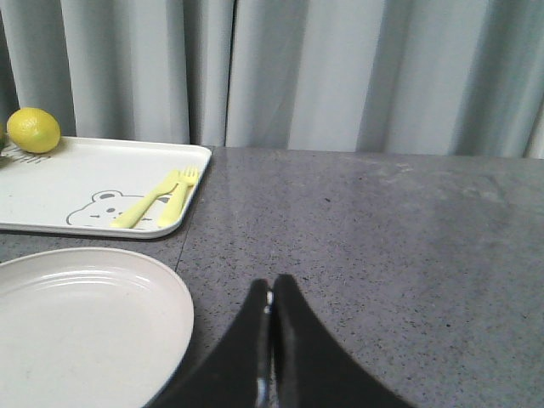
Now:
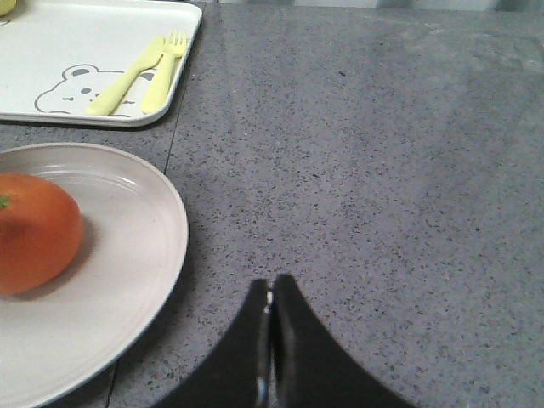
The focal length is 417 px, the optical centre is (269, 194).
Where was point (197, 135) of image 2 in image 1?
[203, 245]
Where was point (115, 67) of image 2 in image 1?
[136, 193]
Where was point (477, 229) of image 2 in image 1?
[448, 325]
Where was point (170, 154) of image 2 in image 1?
[179, 260]
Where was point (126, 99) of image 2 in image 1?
[144, 216]
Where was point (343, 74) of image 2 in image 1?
[329, 200]
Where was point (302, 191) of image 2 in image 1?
hidden
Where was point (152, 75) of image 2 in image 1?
[168, 199]
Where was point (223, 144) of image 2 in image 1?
[225, 253]
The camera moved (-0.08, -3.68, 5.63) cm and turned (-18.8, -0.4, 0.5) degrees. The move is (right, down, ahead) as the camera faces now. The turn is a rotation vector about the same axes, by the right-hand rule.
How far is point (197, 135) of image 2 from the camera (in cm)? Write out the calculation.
Same point in image 1: (203, 245)
Lens distortion: small
Corrected for the turn = (203, 245) rotated by (18.8, 0.4, -0.5) degrees = (205, 107)
Parallax in y = 107 − 135 = -28 px
Pixels from centre = 107 − 194 = -87 px
Depth = (focal length × move down − pixels from centre × move ahead) / parallax = (417 × (-3.68) − (-87) × 5.63) / (-28) = (-1534.56 − (-489.81)) / (-28) = -1044.75 / (-28) = 37.3 cm
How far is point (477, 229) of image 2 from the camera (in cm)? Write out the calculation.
Same point in image 1: (448, 325)
Lens distortion: small
Corrected for the turn = (448, 325) rotated by (18.8, 0.4, -0.5) degrees = (444, 183)
Parallax in y = 183 − 229 = -46 px
Pixels from centre = 183 − 194 = -11 px
Depth = (focal length × move down − pixels from centre × move ahead) / parallax = (417 × (-3.68) − (-11) × 5.63) / (-46) = (-1534.56 − (-61.93)) / (-46) = -1472.63 / (-46) = 32.0 cm
